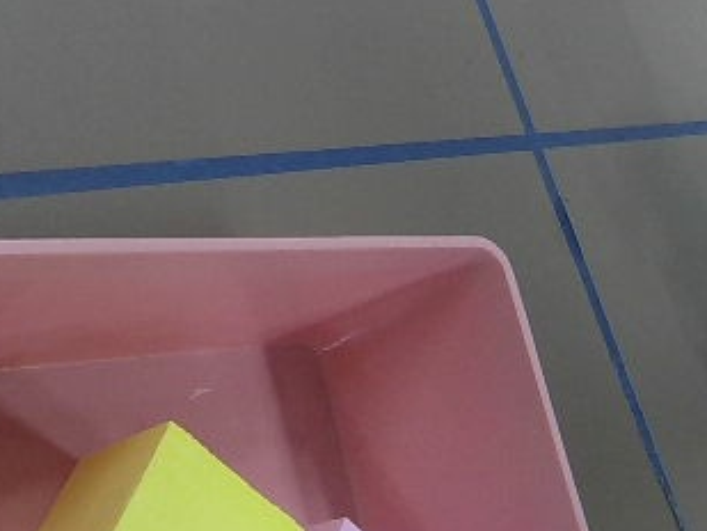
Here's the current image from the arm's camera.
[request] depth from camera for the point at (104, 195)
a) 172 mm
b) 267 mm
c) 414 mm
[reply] c) 414 mm
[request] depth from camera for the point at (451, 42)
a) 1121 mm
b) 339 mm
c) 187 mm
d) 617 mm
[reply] d) 617 mm
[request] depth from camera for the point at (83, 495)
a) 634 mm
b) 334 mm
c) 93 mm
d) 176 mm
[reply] b) 334 mm
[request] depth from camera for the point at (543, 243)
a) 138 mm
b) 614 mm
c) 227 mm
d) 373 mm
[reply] b) 614 mm
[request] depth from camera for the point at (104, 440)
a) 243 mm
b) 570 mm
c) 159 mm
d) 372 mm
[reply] d) 372 mm
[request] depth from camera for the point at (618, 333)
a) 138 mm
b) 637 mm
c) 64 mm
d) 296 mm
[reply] b) 637 mm
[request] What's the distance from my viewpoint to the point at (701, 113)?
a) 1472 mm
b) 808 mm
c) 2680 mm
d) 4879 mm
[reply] b) 808 mm
